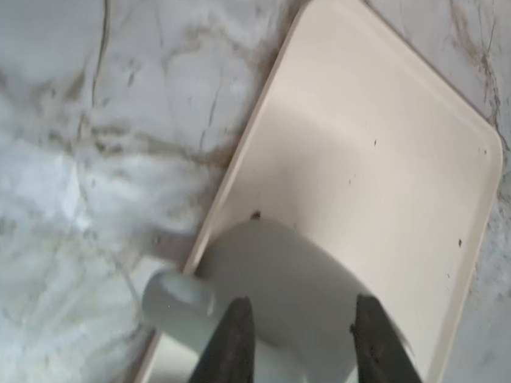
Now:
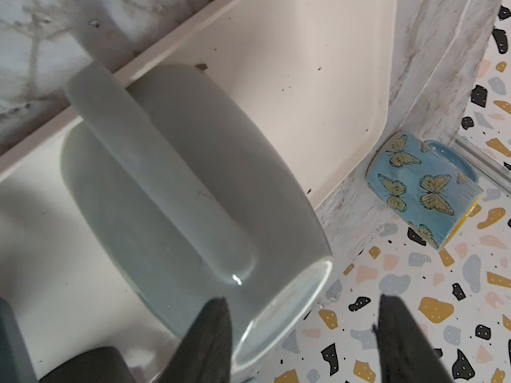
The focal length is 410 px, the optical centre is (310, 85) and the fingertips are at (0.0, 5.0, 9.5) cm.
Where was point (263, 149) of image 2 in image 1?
[318, 263]
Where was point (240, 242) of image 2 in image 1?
[288, 368]
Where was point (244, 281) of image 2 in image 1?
out of view
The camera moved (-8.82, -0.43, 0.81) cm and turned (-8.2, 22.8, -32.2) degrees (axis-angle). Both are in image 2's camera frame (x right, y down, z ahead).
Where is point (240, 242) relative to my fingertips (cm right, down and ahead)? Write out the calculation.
Same point in image 1: (288, 368)
Lens distortion: small
Without the rotation = (288, 368) rotated by (8.2, -22.8, 32.2) degrees = (-26, 226)
Disparity in x = -26 − 240 = -266 px
Pixels from centre = -26 − 310 = -336 px
Depth = (focal length × move right − pixels from centre × move ahead) / disparity = (410 × (-8.82) − (-336) × 0.81) / (-266) = (-3616.2 − (-272.16)) / (-266) = -3344.04 / (-266) = 12.6 cm
Right of the camera ≈ -2.1 cm
Down from the camera ≈ 4.5 cm
From the fingertips = (right, down, depth) − fingertips = (-2.1, 4.5, 12.6) − (0.0, 5.0, 9.5) = (-2.1, -0.5, 3.1) cm
Between the fingers? no
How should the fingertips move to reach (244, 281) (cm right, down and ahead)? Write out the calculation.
Same point in image 1: out of view, so can't triangulate
Depth by eye ≈ 13.1 cm
Right of the camera ≈ -2.1 cm
Down from the camera ≈ 5.8 cm
From the fingertips = (right, down, depth) − fingertips = (-2.1, 5.8, 13.1) − (0.0, 5.0, 9.5) = (-2.1, 0.8, 3.6) cm
Between the fingers? no
